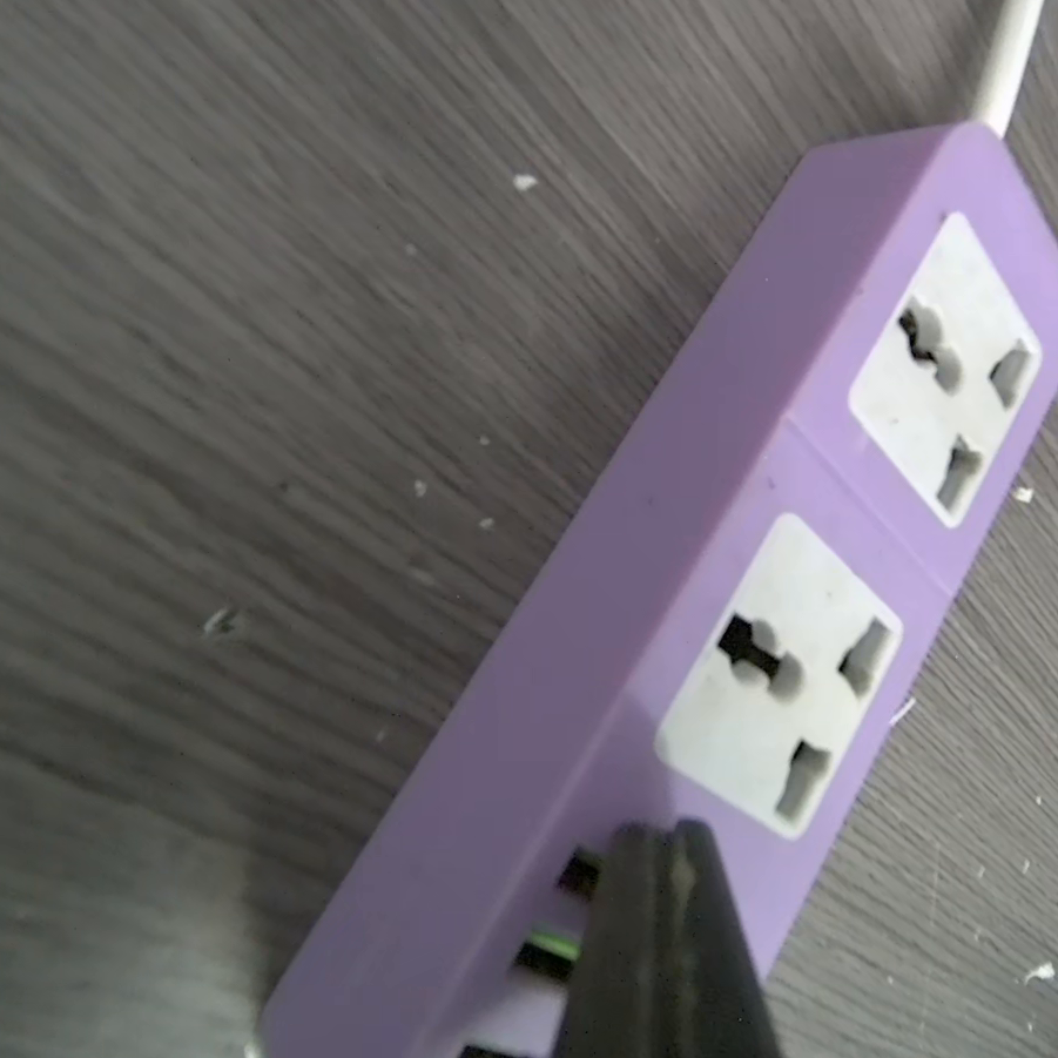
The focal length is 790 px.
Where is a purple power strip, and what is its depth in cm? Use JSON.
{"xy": [718, 503], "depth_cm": 9.3}
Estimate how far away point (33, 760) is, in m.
0.09
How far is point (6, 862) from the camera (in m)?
0.08
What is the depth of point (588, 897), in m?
0.08
